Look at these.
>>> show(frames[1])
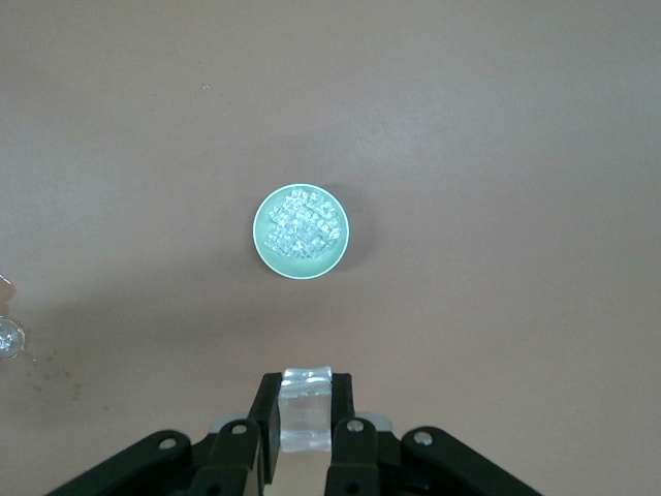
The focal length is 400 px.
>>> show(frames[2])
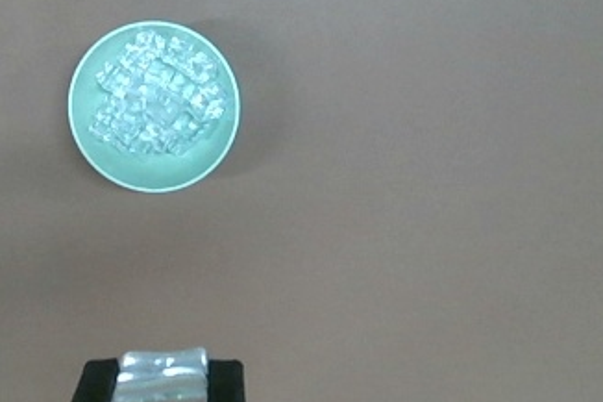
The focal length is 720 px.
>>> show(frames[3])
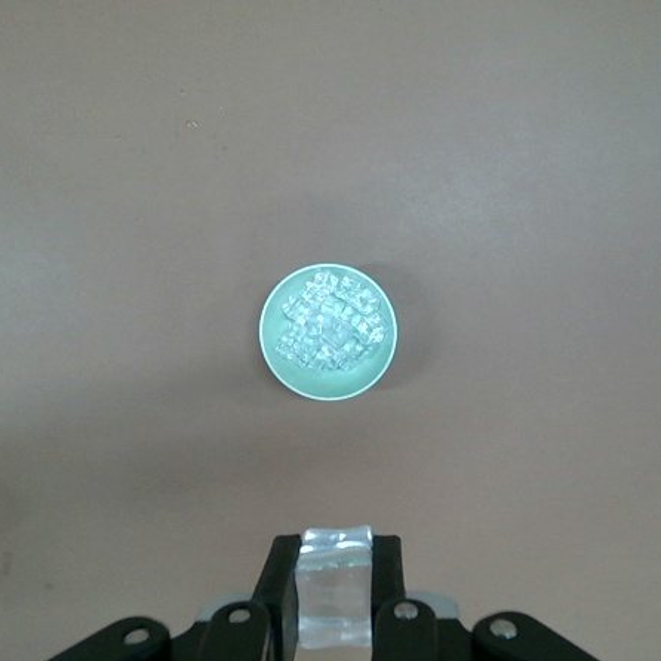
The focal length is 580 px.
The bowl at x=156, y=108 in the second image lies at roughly 58.5 cm from the camera.
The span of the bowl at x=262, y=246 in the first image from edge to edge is 13.8 cm.
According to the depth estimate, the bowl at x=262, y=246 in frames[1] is 57.7 cm from the camera.
